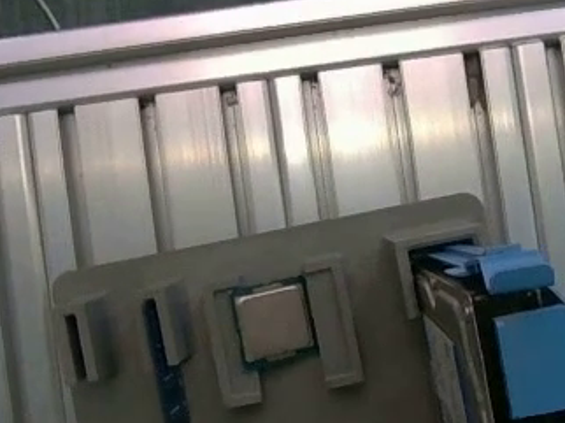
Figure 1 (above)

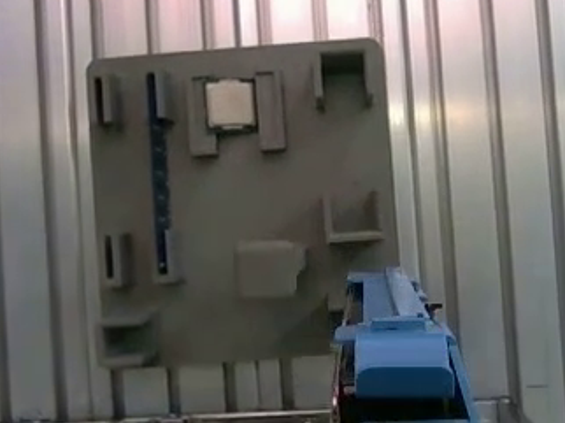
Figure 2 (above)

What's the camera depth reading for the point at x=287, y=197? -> 19.1 inches
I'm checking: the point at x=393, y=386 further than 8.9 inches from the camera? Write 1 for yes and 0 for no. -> 0
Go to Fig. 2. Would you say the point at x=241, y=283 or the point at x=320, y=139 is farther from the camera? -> the point at x=320, y=139
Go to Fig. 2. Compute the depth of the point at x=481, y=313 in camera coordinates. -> 19.0 inches
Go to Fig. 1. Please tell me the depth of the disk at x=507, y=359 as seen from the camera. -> 6.7 inches
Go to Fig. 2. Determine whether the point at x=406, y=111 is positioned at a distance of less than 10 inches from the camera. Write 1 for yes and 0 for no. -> 0
